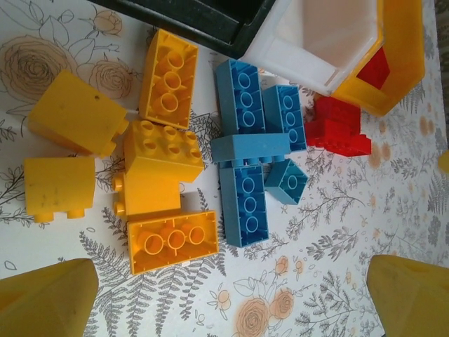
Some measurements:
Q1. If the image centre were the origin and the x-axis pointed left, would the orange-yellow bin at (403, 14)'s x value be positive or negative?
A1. negative

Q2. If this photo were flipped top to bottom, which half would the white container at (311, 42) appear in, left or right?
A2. right

